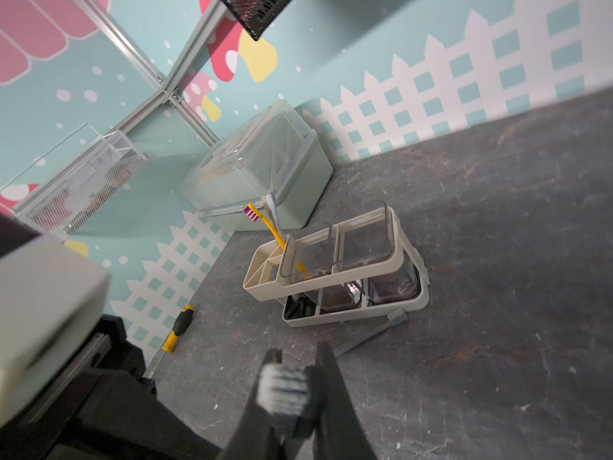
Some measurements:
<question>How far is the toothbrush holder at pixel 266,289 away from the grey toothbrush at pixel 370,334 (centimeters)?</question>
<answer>14.9 cm</answer>
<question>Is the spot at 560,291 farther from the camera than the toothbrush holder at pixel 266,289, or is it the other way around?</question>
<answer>the toothbrush holder at pixel 266,289</answer>
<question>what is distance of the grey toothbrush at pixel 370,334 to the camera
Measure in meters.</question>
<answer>0.345 m</answer>
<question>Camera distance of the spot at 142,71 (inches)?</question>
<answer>28.2 in</answer>
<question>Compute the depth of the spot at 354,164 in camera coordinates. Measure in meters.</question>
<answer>0.639 m</answer>
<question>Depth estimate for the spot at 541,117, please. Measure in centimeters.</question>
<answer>39.5 cm</answer>
